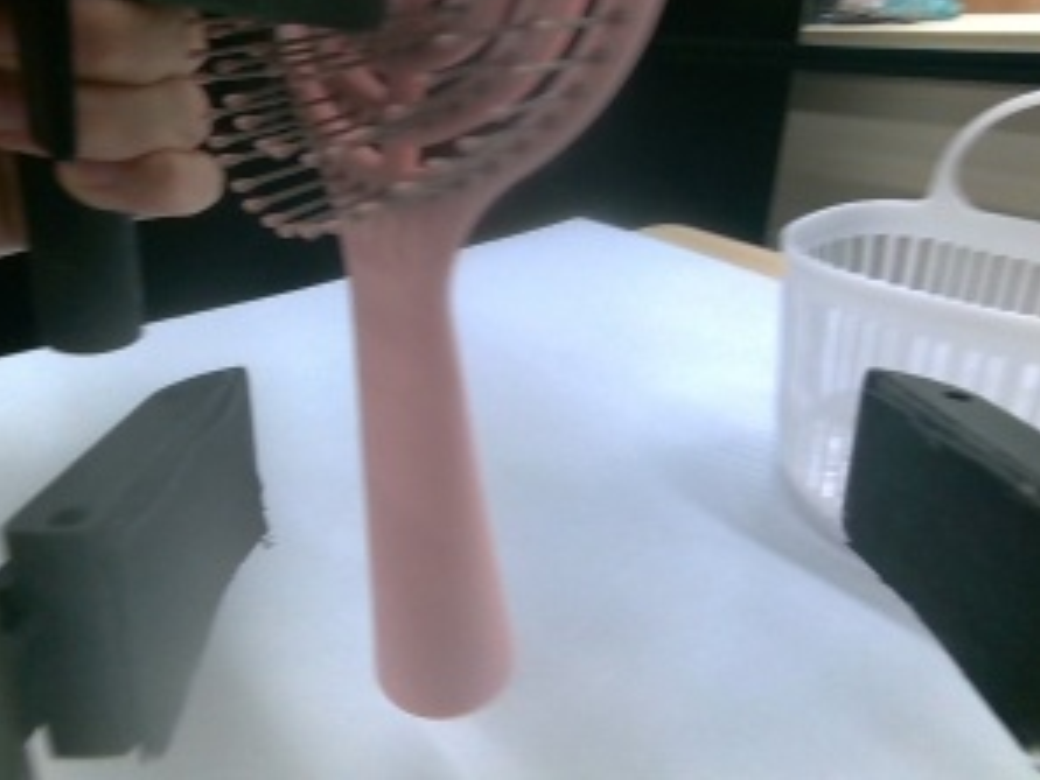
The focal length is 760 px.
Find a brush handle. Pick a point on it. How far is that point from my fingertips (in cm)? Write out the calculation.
Where the fingertips would meet: at (541, 416), depth: about 11.2 cm
Brush handle: at (442, 648), depth: about 14.1 cm
Ahead = object depth - fingertip depth = 14.1 - 11.2 = 2.9 cm
Right of the fingertips: about -1.6 cm
Down from the fingertips: about 4.5 cm
Distance = sqrt(ahead^2 + right^2 + down^2) = sqrt(2.9^2 + (-1.6)^2 + 4.5^2) = 5.6 cm
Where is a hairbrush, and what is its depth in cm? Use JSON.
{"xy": [386, 124], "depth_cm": 10.7}
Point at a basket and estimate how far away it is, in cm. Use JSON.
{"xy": [908, 264], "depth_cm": 29.6}
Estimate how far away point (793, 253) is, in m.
0.254
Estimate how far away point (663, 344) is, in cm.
41.1
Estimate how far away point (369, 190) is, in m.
0.111
